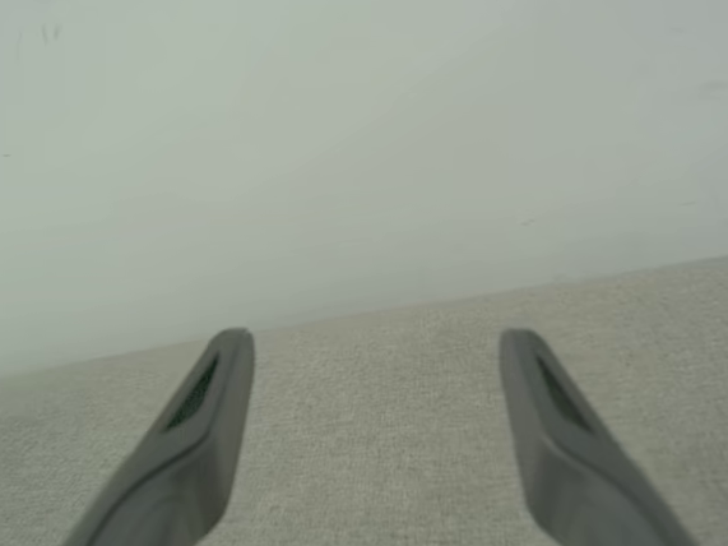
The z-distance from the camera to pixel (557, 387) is 0.094 m.
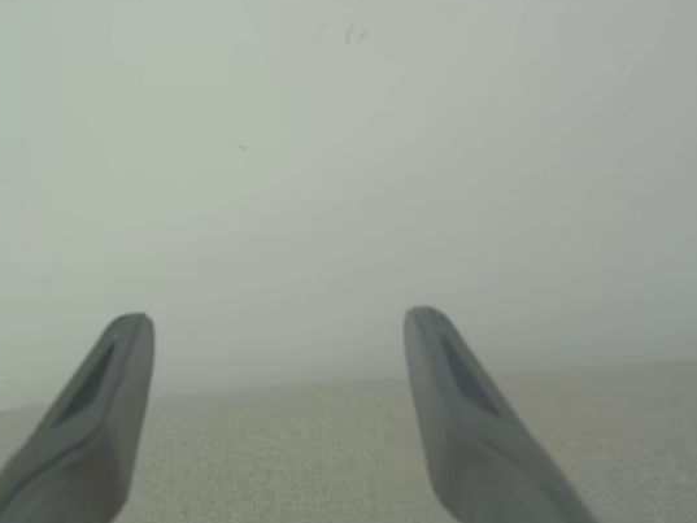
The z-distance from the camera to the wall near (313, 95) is 0.583 m.
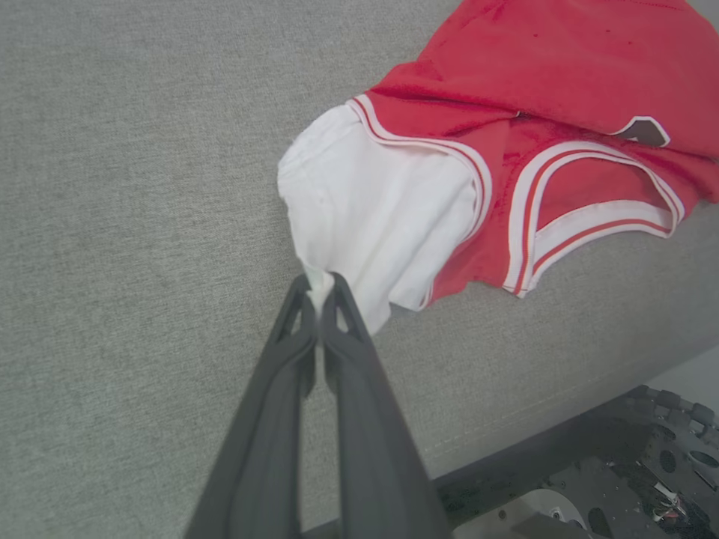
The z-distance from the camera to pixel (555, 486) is 0.467 m.
